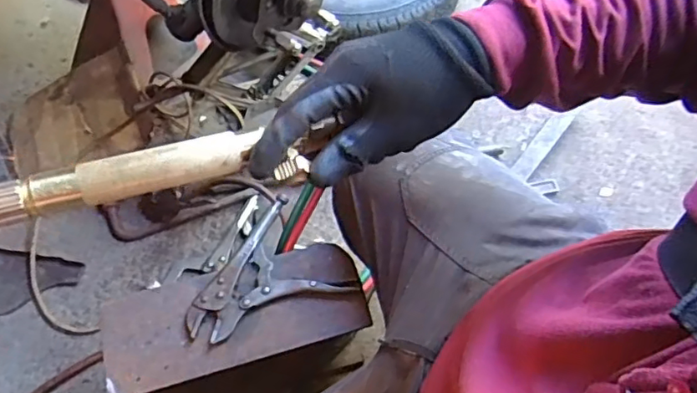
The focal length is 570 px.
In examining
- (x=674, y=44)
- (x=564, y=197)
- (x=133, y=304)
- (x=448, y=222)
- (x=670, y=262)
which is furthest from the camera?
(x=564, y=197)

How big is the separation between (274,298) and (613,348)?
1.484 feet

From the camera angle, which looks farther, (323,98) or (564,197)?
(564,197)

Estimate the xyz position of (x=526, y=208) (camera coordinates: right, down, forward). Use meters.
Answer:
(0.198, 0.013, 0.631)

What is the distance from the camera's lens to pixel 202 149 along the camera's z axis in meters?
0.379

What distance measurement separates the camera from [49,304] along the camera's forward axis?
0.953m

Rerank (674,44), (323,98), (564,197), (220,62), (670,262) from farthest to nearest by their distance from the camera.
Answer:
(564,197) > (220,62) > (674,44) > (323,98) > (670,262)

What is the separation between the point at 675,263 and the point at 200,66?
2.493ft

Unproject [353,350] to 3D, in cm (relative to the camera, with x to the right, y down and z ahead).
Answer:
(0.8, 25.8, 94.9)

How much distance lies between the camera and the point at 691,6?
0.395 meters

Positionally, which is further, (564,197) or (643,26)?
(564,197)

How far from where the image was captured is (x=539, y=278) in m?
0.482

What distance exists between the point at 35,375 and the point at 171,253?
0.282 meters

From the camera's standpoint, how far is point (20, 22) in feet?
4.101

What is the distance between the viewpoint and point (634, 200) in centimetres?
115.1

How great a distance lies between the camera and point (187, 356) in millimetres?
683

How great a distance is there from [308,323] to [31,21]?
100.8cm

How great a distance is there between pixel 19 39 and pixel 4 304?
610mm

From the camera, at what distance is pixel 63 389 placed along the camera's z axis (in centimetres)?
90.5

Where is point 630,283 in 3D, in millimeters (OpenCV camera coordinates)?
(169, 52, 341)

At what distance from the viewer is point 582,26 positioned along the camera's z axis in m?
0.394

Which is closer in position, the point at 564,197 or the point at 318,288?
the point at 318,288

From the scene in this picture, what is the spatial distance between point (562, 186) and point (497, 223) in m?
0.586
